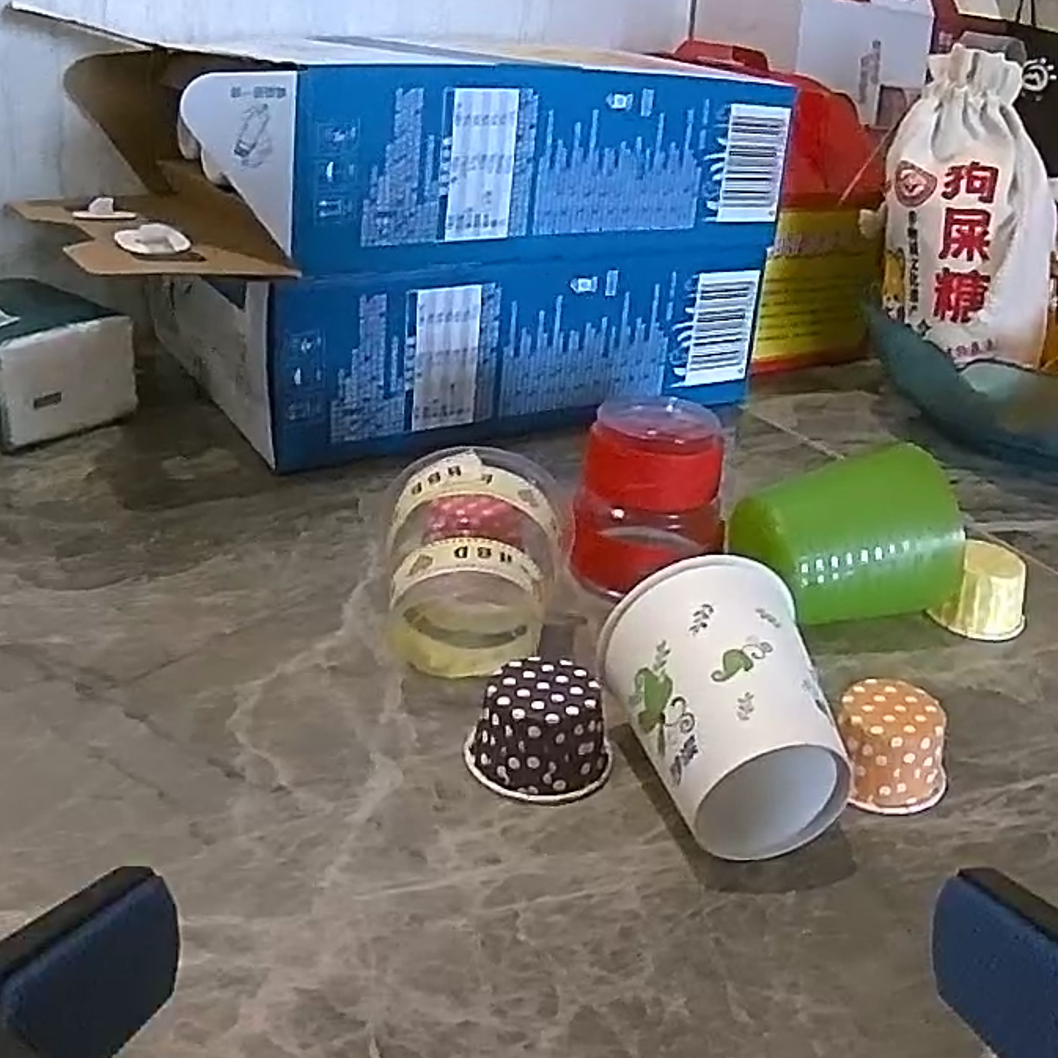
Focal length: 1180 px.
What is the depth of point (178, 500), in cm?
55.2
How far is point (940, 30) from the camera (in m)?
0.873
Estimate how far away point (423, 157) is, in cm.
52.7
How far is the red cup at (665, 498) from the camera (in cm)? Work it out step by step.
Actual span: about 6.0 cm
Endpoints: (578, 494), (721, 501)
Span in the image = sqrt((721 - 578)^2 + (501 - 494)^2) = 143 px
Distance = focal length * actual span / span in the image = 1180 * 6.0 / 143 = 49.5 cm
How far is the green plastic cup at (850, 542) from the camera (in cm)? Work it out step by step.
Actual span: about 6.7 cm
Endpoints: (824, 465), (876, 620)
Span in the image = sqrt((876 - 824)^2 + (620 - 465)^2) = 163 px
Distance = focal length * actual span / span in the image = 1180 * 6.7 / 163 = 48.5 cm
